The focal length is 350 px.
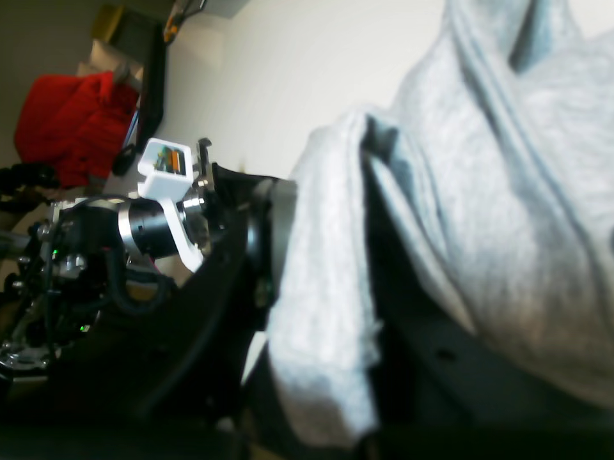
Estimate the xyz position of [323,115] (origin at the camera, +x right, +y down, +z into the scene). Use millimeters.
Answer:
(17, -113, 346)

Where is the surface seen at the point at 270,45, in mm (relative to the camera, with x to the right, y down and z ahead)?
(-49, -249, 473)

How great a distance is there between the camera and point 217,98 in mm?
559

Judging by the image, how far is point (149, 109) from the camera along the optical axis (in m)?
0.83

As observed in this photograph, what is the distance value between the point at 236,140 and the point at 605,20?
377 mm

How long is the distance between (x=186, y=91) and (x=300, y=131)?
17.14 inches

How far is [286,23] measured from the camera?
0.46 m

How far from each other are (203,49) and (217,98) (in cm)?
19.6

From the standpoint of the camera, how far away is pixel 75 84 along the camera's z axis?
1622mm

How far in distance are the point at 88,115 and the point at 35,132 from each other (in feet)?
0.89

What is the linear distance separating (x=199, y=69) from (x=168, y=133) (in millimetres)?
142

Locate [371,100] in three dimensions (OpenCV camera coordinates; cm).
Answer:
(5.6, -11.2, 30.4)

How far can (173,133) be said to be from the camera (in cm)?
68.5

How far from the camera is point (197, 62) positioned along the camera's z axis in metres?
0.69

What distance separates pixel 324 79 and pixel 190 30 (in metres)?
0.60

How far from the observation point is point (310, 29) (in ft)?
1.34

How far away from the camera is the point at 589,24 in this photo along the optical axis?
0.639ft

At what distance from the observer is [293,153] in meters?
0.36
